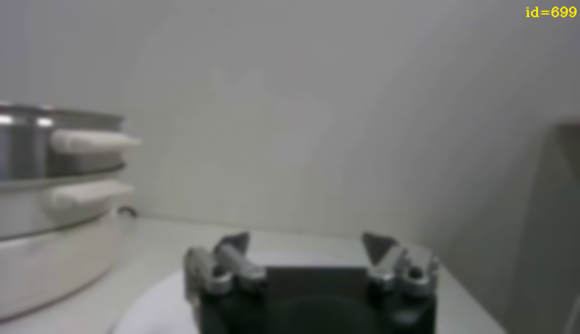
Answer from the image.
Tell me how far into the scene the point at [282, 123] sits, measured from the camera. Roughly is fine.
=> The camera is 64 centimeters from the point at [282, 123].
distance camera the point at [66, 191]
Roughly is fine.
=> Looks like 32 centimeters.
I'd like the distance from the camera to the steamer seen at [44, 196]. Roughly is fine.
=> 32 centimeters from the camera.
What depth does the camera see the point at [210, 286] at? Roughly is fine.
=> Its depth is about 14 centimeters.
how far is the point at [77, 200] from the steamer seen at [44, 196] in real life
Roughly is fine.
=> It's about 3 centimeters.
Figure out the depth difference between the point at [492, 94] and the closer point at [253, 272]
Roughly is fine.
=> Approximately 45 centimeters.
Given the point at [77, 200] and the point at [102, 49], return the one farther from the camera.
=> The point at [102, 49], by depth.
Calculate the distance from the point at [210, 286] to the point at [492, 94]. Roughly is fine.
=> Around 67 centimeters.
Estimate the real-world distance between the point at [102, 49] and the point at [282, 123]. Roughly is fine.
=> Roughly 43 centimeters.
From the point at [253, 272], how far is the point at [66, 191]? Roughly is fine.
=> That's roughly 29 centimeters.
